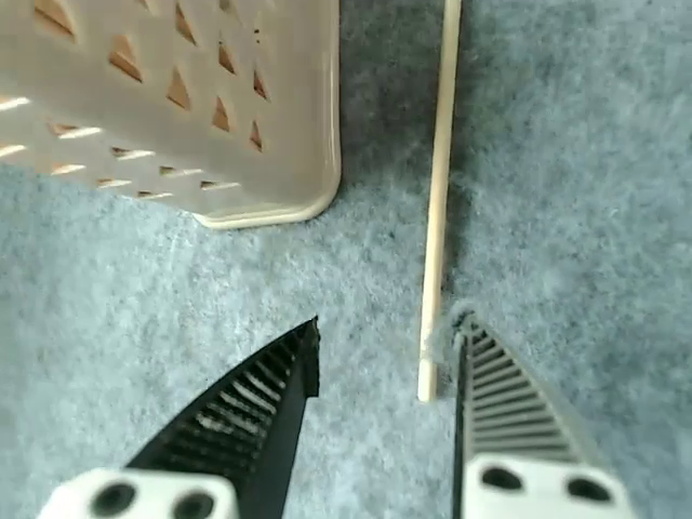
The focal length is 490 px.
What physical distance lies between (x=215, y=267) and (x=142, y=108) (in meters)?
0.108

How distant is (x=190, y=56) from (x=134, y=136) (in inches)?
0.96

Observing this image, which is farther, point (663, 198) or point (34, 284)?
point (34, 284)

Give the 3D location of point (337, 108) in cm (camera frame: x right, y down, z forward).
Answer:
(-0.3, -5.8, 18.8)

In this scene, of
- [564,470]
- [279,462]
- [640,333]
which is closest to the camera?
[564,470]

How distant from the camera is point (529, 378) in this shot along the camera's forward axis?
99mm

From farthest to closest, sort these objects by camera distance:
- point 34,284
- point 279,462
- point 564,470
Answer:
point 34,284, point 279,462, point 564,470

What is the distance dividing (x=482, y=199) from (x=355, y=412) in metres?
0.086

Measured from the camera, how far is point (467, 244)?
0.538ft

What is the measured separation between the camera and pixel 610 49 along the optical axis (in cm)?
15.4

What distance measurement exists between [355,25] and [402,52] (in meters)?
0.025

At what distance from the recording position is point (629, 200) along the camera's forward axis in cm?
14.6

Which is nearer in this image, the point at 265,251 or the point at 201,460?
the point at 201,460

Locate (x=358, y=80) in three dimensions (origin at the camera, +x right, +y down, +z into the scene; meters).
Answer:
(0.005, -0.070, 0.190)

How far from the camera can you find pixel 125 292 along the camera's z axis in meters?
0.230

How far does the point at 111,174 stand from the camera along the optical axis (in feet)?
0.468

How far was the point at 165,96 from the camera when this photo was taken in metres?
0.112

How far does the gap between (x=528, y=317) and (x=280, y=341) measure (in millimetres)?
79

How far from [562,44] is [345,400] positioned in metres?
0.141

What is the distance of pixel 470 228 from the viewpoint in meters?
0.164

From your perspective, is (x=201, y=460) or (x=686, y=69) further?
(x=686, y=69)

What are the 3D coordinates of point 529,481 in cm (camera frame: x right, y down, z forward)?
(2.7, 3.3, 7.3)

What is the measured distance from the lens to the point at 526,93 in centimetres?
16.3
